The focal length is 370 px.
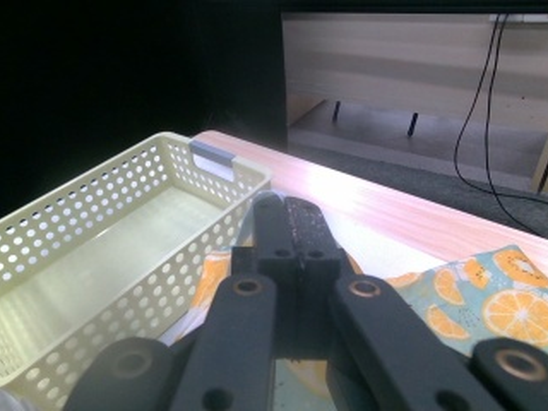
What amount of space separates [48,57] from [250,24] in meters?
0.654

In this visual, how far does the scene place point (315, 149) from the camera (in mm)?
1882

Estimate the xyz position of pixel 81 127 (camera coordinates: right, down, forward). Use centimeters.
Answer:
(-56.8, -23.0, 105.7)

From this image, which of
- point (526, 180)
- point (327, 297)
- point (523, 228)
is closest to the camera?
point (327, 297)

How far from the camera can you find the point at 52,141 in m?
0.993

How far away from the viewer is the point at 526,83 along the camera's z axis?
48.36 inches

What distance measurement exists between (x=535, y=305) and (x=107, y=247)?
437mm

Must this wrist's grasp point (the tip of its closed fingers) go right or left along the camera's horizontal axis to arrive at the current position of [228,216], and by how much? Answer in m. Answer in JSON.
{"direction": "left", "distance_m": 0.045}

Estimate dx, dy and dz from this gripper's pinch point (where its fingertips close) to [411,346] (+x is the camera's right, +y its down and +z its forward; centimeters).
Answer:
(1.9, 1.4, -5.7)

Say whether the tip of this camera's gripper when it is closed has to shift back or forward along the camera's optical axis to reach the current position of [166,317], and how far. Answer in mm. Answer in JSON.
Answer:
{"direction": "forward", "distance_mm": 225}

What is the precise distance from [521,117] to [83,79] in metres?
1.404

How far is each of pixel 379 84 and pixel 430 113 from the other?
0.753 feet

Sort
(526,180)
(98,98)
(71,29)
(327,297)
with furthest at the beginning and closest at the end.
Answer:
(526,180)
(98,98)
(71,29)
(327,297)

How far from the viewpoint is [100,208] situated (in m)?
0.462

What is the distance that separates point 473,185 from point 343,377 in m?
1.608

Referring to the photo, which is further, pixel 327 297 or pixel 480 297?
pixel 480 297

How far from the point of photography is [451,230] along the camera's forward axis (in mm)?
429

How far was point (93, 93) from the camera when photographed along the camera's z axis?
41.79 inches

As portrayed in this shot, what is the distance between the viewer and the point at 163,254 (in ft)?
1.413

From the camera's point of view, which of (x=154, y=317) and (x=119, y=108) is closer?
(x=154, y=317)

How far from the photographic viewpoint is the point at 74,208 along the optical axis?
1.434ft

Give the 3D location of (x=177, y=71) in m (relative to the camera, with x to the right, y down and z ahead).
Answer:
(-0.348, -0.483, 1.312)

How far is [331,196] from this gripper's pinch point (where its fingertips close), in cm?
39.7

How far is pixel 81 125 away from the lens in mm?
1056

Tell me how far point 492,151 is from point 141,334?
1684 millimetres

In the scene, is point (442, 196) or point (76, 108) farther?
point (442, 196)

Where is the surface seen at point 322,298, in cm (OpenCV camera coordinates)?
(1.0, 2.0, 8.0)
